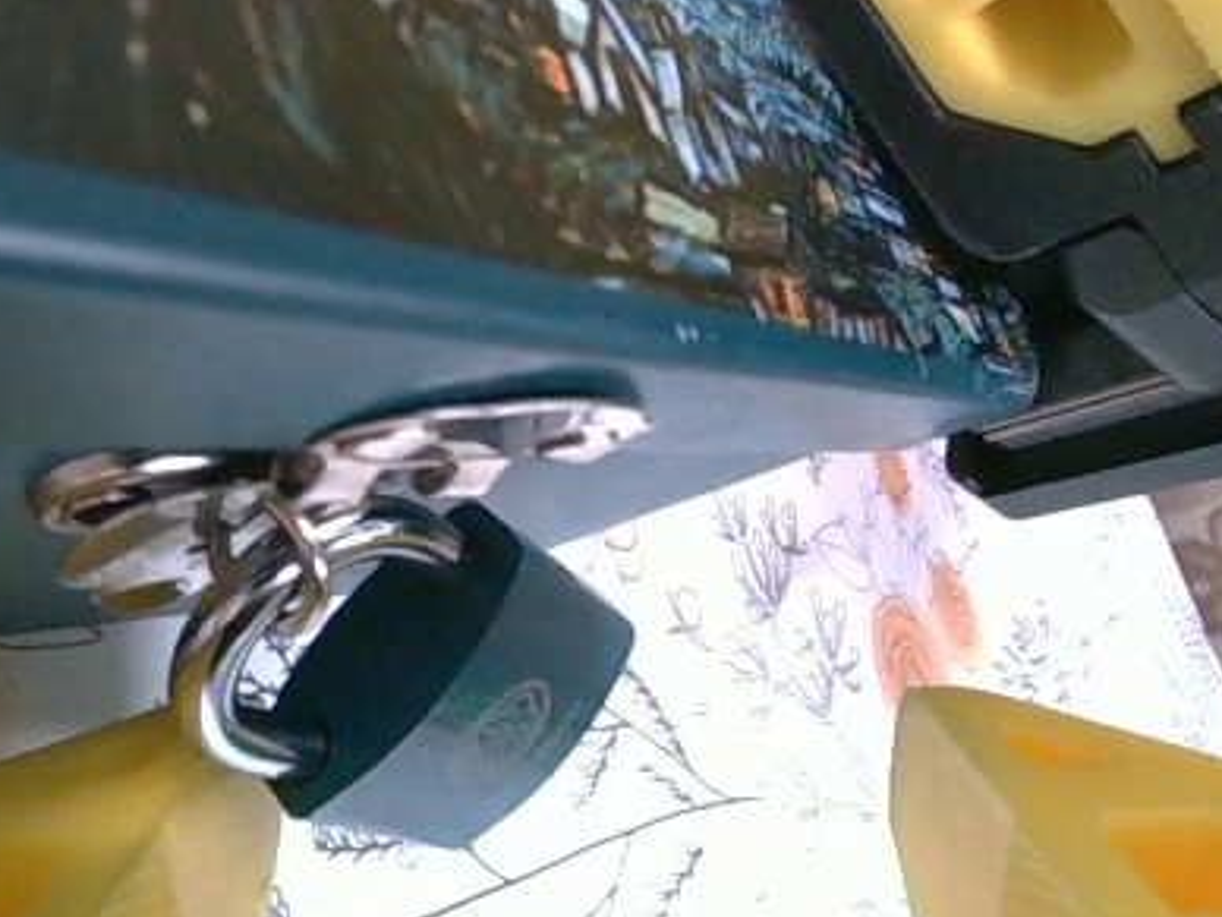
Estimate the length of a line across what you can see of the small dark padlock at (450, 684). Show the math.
True span: about 2.3 cm
Edge pixels: (334, 825), (554, 561)
Apparent span = sqrt((554 - 334)^2 + (825 - 561)^2) = 344 px
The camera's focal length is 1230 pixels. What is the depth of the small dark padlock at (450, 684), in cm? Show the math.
Depth = focal length * true span / apparent span = 1230 * 2.3 / 344 = 8.2 cm
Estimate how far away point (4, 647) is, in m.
0.10
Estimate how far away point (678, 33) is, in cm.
7.9
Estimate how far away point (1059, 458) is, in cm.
12.3
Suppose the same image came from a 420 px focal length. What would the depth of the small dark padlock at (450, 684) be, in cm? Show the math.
Depth = focal length * true span / apparent span = 420 * 2.3 / 344 = 2.8 cm
